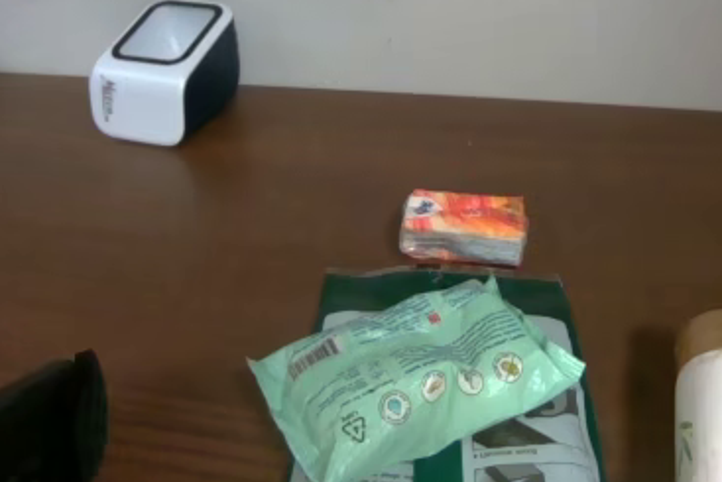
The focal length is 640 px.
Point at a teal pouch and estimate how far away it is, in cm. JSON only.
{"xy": [423, 372], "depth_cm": 26.0}
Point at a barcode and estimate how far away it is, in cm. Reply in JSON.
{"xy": [327, 349], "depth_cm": 27.9}
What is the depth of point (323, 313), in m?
0.355
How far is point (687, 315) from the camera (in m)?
0.358
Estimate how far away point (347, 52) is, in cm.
61.6
